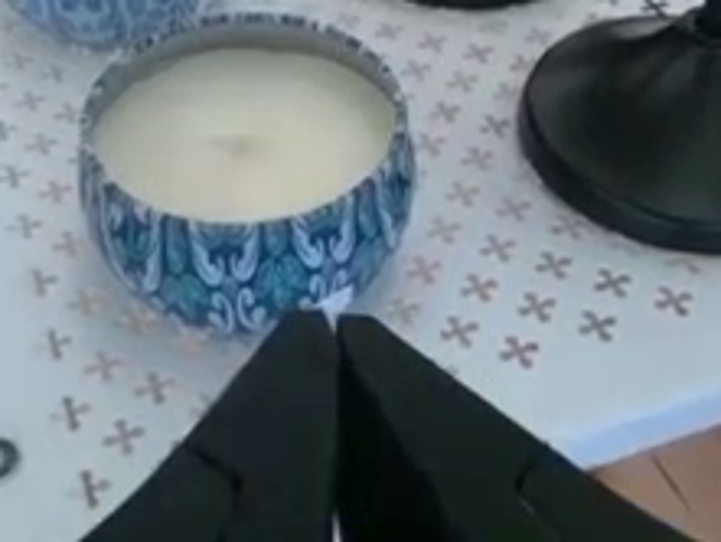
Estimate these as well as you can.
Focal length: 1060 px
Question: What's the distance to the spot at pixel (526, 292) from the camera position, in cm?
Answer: Estimated at 21 centimetres.

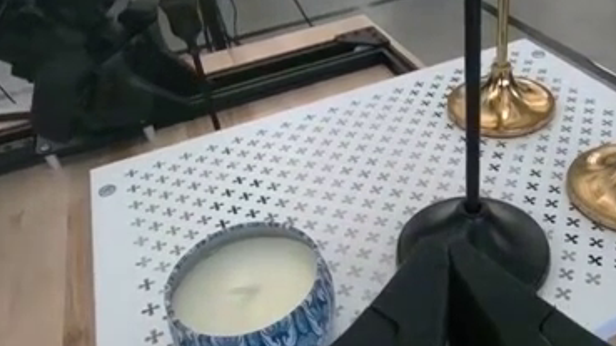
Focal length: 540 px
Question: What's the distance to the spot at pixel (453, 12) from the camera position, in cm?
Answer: Estimated at 276 centimetres.

